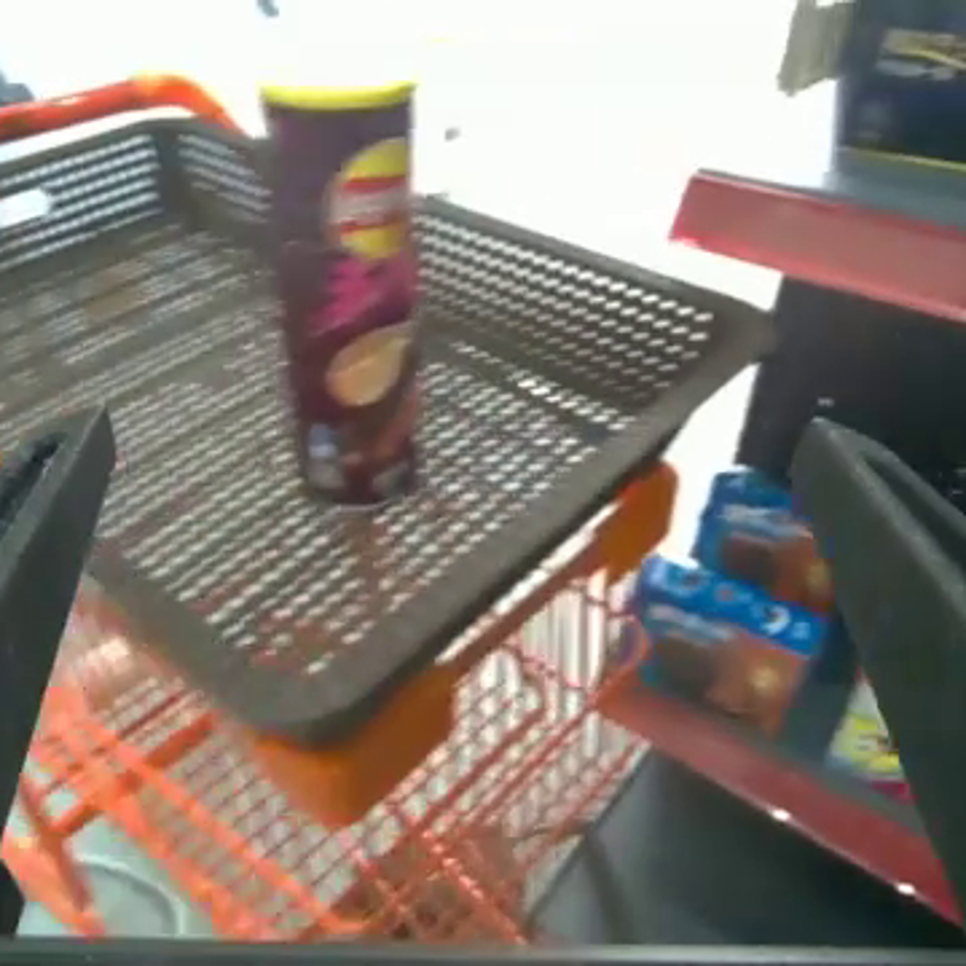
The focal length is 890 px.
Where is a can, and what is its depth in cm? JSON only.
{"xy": [339, 124], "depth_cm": 31.4}
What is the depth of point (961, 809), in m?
0.092
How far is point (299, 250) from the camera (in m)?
0.353
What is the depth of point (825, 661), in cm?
64.4
